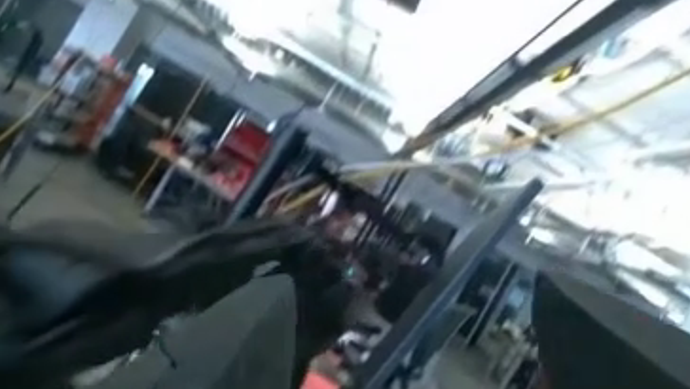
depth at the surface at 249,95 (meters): 5.44
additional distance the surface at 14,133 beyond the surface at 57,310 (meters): 4.18
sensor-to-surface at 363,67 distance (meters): 5.26
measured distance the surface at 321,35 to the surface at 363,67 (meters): 0.45
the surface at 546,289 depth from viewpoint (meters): 0.10
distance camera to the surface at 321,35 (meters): 5.26
